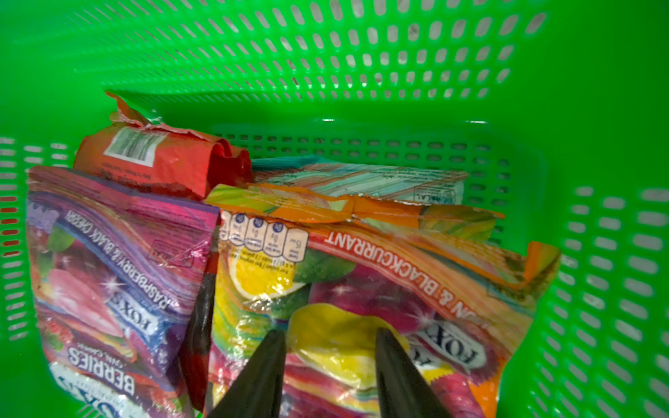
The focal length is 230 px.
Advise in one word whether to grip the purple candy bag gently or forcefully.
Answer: Gently
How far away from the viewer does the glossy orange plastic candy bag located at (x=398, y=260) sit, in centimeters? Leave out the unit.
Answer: 8.2
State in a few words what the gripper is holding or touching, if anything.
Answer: Possibly touching the front candy bag
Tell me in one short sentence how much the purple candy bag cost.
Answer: I can't tell its price from the photo.
